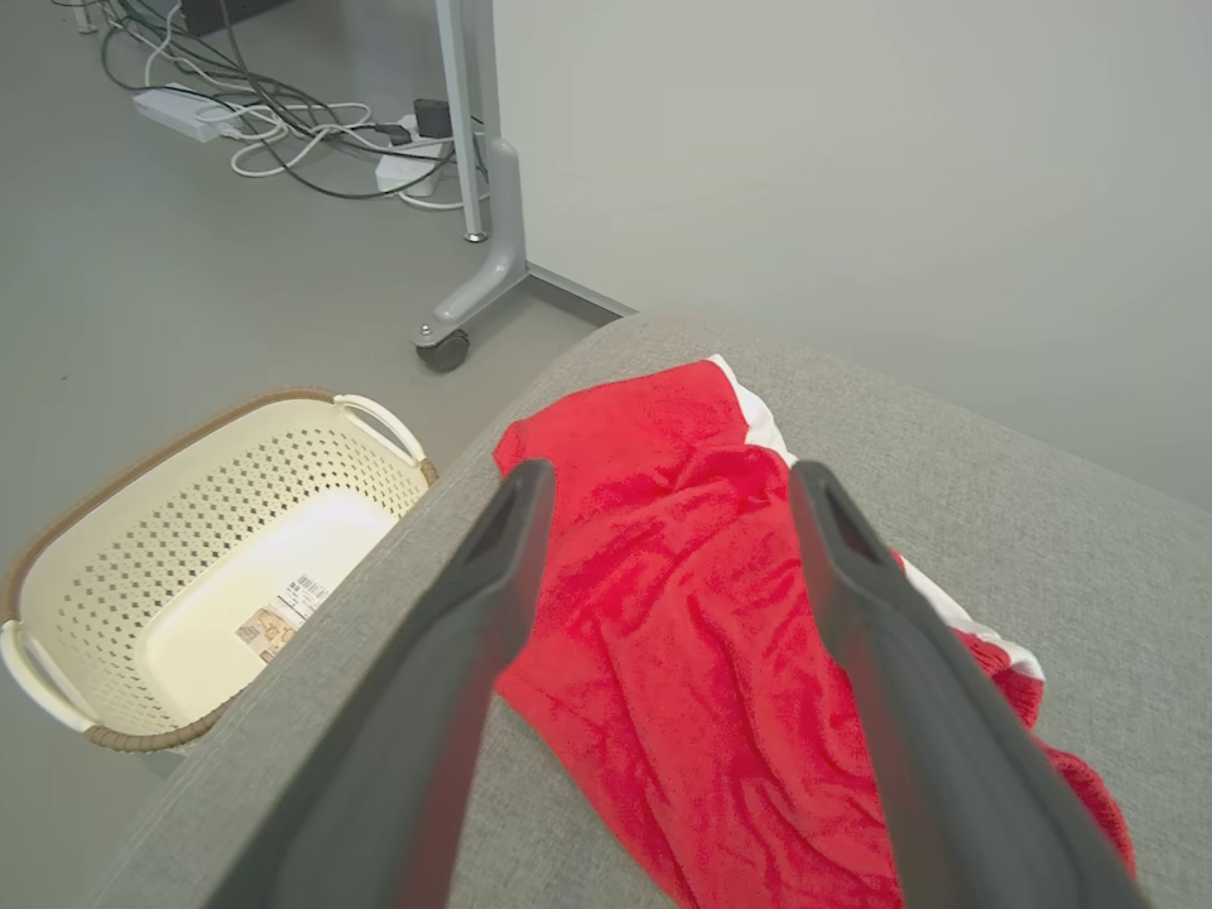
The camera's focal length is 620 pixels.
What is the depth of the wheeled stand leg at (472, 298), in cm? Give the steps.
Physical size ≈ 27.5 cm
Endpoints: (445, 371), (518, 179)
Apparent size = √((518 - 445)² + (371 - 179)²) = 205 px
Distance = focal length · physical size / apparent size = 620 · 27.5 / 205 = 83.2 cm
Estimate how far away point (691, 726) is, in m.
0.217
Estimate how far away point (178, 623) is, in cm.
56.0
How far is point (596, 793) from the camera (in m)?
0.208
